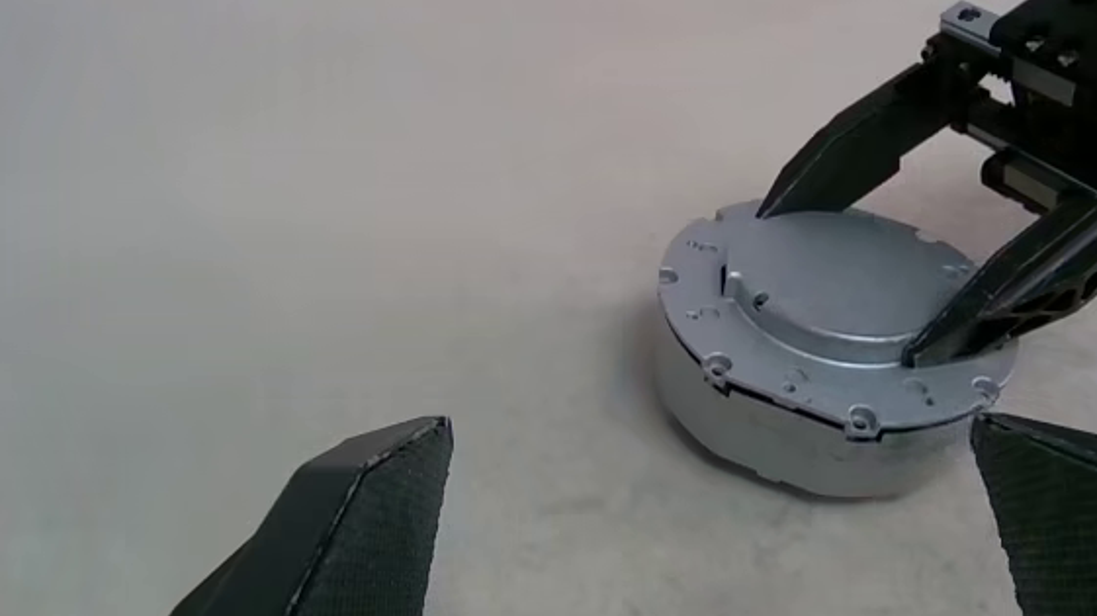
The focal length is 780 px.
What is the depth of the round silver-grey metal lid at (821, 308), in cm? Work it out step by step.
Real span ≈ 8.7 cm
Opposite edges: (667, 251), (1005, 378)
Apparent span = √((1005 − 667)² + (378 − 251)²) = 361 px
Distance = focal length × real span / apparent span = 780 × 8.7 / 361 = 18.8 cm
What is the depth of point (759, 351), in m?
0.178
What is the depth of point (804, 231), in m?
0.207
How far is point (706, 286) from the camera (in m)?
0.194
